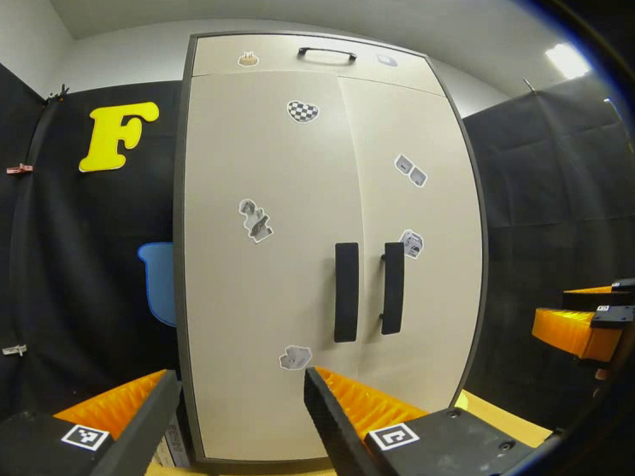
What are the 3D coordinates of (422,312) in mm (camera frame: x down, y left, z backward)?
(129, -176, -405)

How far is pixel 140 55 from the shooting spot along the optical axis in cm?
83.7

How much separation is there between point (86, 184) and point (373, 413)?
1026 mm

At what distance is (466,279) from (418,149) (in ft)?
0.861

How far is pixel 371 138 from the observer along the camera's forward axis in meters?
0.418

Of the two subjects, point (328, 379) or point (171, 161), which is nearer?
point (328, 379)

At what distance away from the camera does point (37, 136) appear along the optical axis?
1.814 ft

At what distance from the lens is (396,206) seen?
0.407 meters

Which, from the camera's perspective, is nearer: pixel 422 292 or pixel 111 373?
pixel 422 292

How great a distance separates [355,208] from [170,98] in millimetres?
978

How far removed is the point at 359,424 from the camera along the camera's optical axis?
3.36 inches

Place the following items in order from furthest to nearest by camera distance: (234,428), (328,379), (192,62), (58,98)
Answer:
(58,98), (192,62), (234,428), (328,379)

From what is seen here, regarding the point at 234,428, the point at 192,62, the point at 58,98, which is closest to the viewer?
the point at 234,428

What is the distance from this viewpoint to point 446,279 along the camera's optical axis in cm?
42.2

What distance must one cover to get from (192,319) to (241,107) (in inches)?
14.74

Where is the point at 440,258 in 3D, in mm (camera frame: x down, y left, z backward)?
(36, -207, -420)

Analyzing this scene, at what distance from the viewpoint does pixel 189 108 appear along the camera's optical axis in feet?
1.215

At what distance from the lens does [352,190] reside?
0.398 m

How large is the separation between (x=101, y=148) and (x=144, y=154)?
178mm

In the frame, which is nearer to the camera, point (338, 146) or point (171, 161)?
point (338, 146)

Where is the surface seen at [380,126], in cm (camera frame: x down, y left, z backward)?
(-20.8, -11.8, -42.3)

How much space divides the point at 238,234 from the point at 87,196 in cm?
73.8

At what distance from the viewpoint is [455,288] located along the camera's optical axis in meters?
0.428
